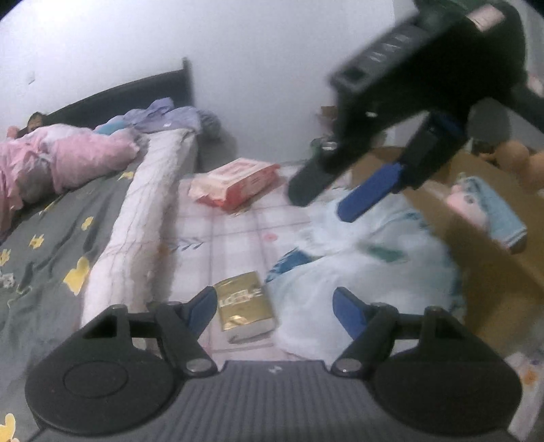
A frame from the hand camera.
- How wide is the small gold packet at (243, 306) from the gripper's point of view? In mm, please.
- Around 56 mm, I'd say.
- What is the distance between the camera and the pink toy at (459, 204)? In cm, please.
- It's roughly 33.0 cm from the lens.
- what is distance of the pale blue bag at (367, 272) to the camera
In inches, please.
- It's roughly 7.5 in from the lens.
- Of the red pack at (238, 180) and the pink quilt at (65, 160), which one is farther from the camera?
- The pink quilt sits farther back.
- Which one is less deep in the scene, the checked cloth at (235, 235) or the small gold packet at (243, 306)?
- The small gold packet is nearer the lens.
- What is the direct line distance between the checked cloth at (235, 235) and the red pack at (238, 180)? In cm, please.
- About 12.6 cm.
